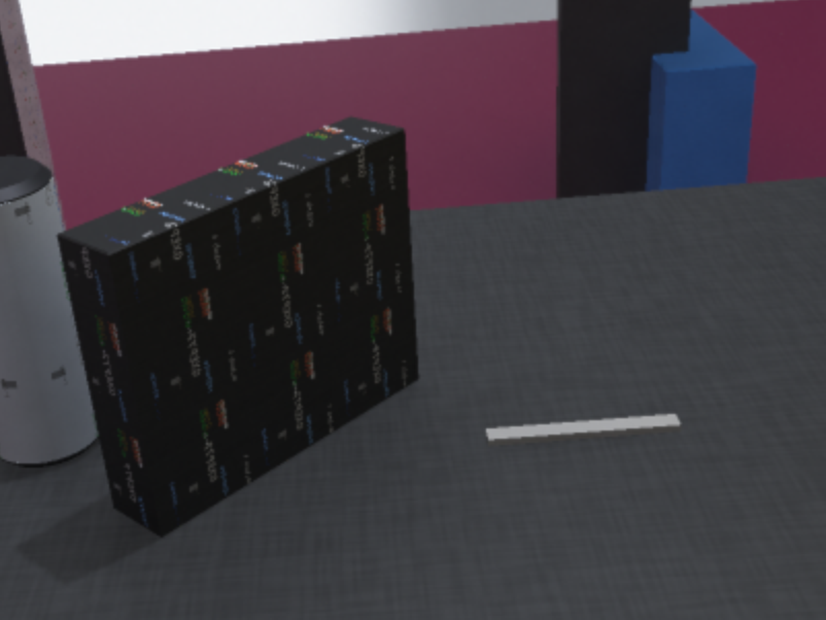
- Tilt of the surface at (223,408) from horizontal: 90°
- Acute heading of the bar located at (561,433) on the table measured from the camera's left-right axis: 4°
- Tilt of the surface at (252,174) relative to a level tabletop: 0°
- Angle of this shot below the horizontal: 27°
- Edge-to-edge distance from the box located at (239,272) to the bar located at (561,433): 6 cm
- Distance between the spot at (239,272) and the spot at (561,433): 16 cm
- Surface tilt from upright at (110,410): 0°
